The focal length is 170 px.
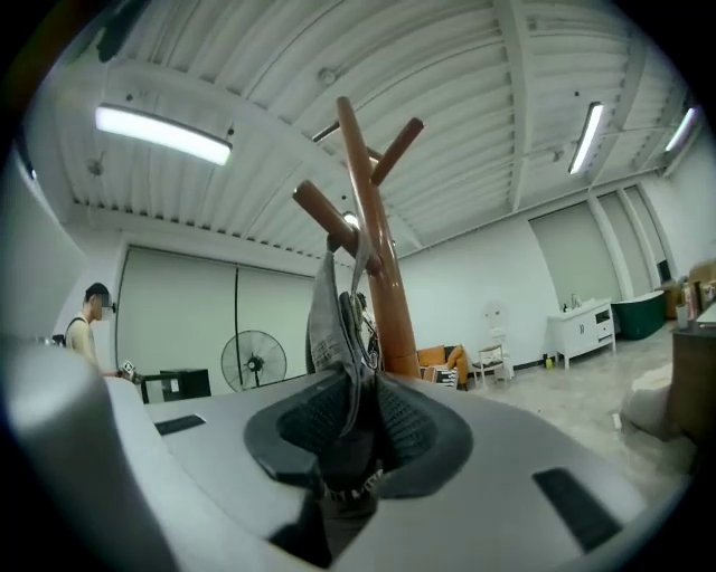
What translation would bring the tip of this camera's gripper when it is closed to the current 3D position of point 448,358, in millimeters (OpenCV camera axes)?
(2247, 1762, 3729)

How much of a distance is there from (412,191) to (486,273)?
2.66 meters

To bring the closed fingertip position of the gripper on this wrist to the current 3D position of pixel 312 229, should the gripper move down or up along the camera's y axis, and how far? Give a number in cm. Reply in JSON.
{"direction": "up", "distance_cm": 126.2}

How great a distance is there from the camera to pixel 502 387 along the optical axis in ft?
8.16

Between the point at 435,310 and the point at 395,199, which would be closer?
the point at 395,199

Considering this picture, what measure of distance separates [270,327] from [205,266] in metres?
1.94

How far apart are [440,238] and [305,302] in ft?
13.01

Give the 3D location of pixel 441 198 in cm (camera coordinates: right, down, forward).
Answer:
(159.1, -173.3, 290.2)

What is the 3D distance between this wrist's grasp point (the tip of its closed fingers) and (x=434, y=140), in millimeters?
2780

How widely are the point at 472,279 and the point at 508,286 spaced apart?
2.870 ft

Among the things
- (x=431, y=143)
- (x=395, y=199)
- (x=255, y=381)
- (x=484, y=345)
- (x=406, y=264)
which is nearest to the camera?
(x=431, y=143)

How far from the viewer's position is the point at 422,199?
9.567ft

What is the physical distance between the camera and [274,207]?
2.56m

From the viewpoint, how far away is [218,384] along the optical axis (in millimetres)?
2463

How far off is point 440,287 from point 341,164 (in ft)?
11.96

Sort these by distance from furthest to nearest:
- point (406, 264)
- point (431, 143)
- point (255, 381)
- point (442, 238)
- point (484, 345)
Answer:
point (406, 264)
point (442, 238)
point (484, 345)
point (255, 381)
point (431, 143)

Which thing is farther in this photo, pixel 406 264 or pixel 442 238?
pixel 406 264

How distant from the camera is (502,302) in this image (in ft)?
10.67

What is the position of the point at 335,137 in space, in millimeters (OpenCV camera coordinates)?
(-297, -1789, 1633)

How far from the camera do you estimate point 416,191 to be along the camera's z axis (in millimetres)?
2707

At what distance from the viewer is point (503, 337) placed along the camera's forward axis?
3130 mm

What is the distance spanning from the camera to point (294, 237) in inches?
139.79

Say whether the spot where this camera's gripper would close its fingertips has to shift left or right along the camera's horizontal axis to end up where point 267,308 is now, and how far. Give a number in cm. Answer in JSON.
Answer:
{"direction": "left", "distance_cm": 213.5}

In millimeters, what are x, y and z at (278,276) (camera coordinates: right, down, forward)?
(-2058, -259, 4011)

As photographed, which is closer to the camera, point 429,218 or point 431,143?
point 431,143

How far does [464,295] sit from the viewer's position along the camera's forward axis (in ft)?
12.53

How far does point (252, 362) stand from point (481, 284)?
497.8cm
